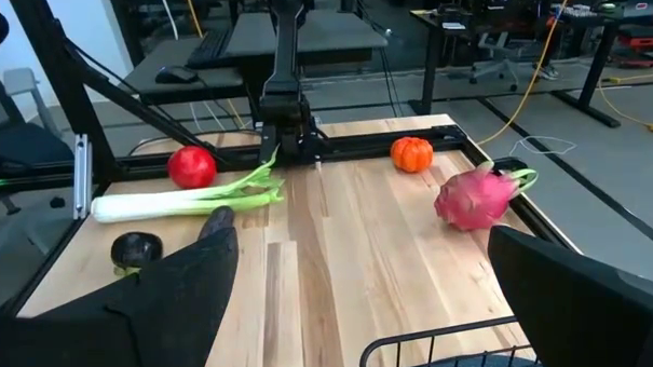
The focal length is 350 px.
pixel (149, 336) depth from viewpoint ... 64 millimetres
deeper of pixel (626, 176) and the small orange fruit at (412, 152) ... pixel (626, 176)
3D distance between the small orange fruit at (412, 152) and pixel (604, 261) ... 1504 millimetres
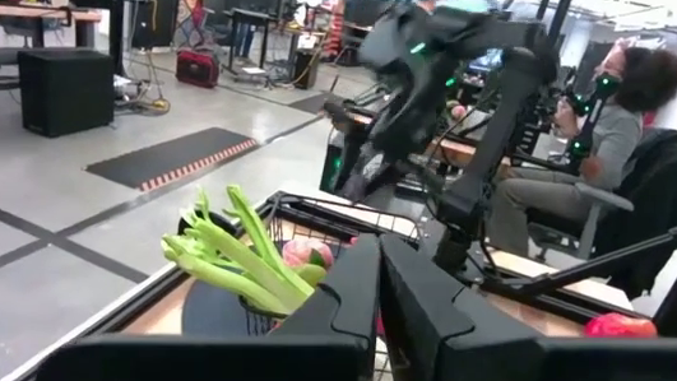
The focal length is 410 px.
the person at (617, 129) depth from viewpoint ... 1630 millimetres
deeper of pixel (199, 129) and pixel (559, 218) ... pixel (199, 129)
3D distance between the person at (617, 129) and pixel (27, 77) ... 3584 millimetres
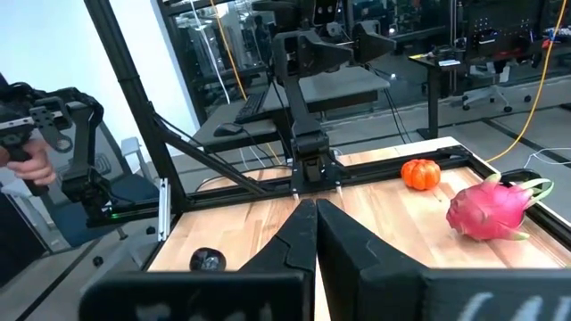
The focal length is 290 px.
the orange round fruit at (421, 174) depth from viewpoint ... 617 millimetres
deeper of pixel (525, 120) and pixel (257, 29) ... pixel (257, 29)
3D distance between pixel (81, 61) and the orange round fruit at (421, 174) ... 2896 millimetres
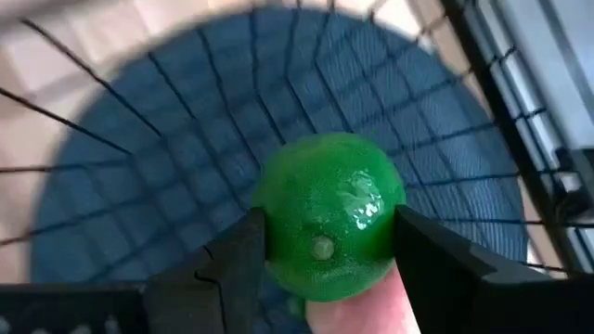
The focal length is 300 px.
the green fruit at (327, 215) depth from viewpoint ... 89 millimetres
deeper of pixel (357, 45) and pixel (73, 79) ... pixel (357, 45)
3D distance between the green fruit at (327, 215) and pixel (357, 45) ... 190 millimetres
